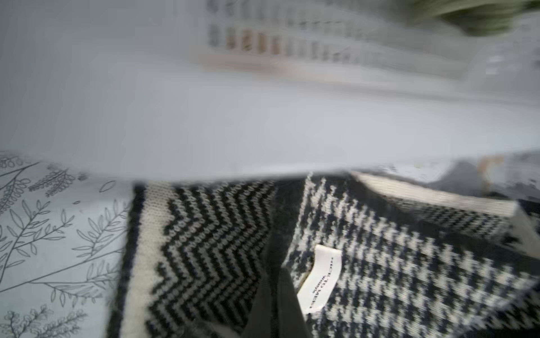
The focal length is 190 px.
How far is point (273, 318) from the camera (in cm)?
6.5
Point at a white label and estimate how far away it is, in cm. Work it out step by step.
Pixel: (319, 281)
Opposite edges: (307, 314), (332, 247)
Apparent size = √((332 - 307)² + (314 - 247)²) = 72 px
Real size ≈ 5.2 cm
Distance from the camera = focal length · real size / apparent size = 190 · 5.2 / 72 = 13.7 cm
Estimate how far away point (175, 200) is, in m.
0.128
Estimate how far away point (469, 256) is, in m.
0.145
